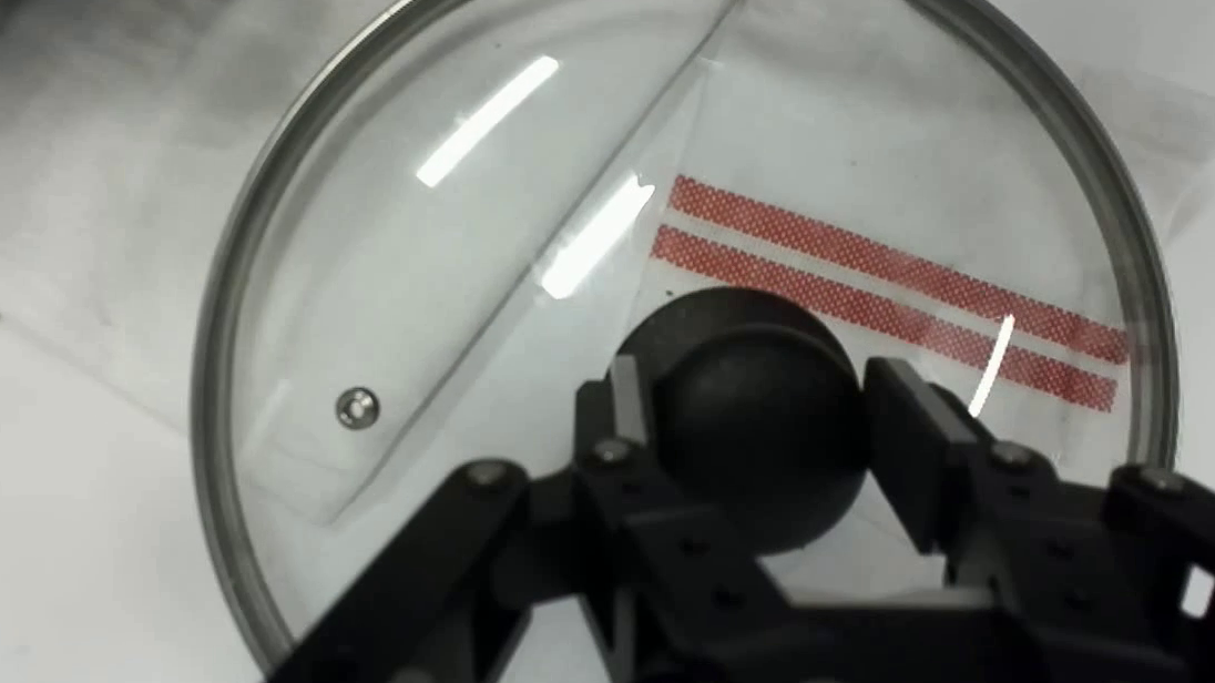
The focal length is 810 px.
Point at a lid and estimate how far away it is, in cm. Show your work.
Position in the image: (671, 108)
Edge pixels: (199, 342), (1109, 142)
Apparent span = sqrt((1109 - 199)**2 + (342 - 142)**2) = 932 px
True span ~ 23.8 cm
Distance = focal length * true span / apparent span = 810 * 23.8 / 932 = 20.7 cm
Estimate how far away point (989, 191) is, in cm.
23.7
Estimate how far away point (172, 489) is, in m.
0.22
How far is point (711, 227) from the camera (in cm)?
23.2
